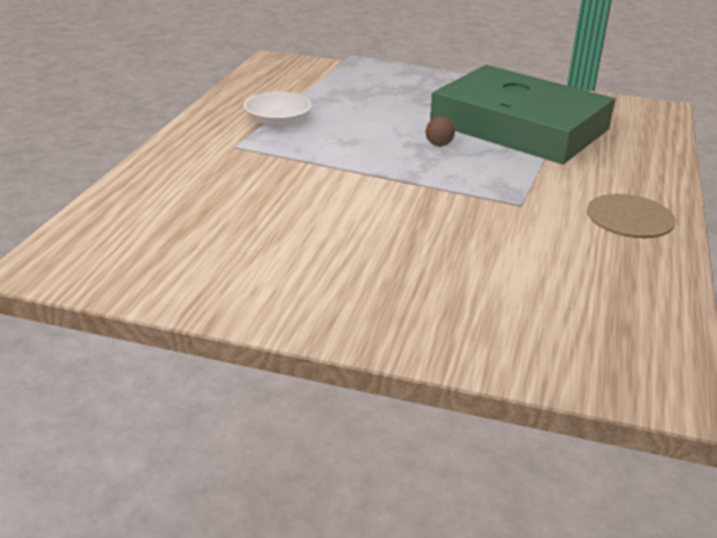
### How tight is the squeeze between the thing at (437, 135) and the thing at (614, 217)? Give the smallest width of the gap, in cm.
20.7

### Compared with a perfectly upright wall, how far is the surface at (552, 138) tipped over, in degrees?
0

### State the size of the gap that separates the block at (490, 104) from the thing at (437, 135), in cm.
3.4

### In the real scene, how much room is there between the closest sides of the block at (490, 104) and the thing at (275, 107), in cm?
16.7

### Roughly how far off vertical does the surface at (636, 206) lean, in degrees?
90

